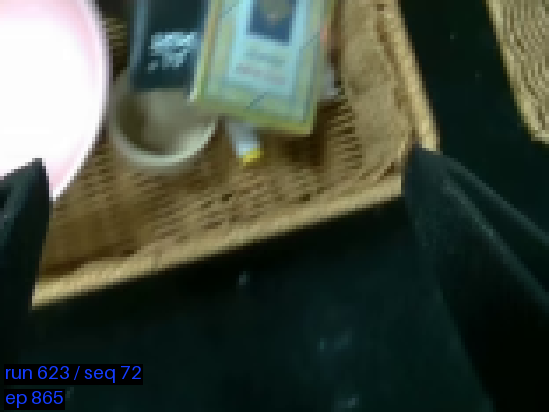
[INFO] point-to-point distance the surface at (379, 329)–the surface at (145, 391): 135 millimetres
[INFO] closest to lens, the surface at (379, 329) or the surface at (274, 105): the surface at (274, 105)
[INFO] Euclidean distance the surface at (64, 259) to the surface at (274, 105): 140 millimetres
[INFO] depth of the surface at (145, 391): 264 millimetres
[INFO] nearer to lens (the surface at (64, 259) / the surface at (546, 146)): the surface at (64, 259)
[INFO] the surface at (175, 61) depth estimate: 229 millimetres
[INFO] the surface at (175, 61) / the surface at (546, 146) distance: 230 millimetres
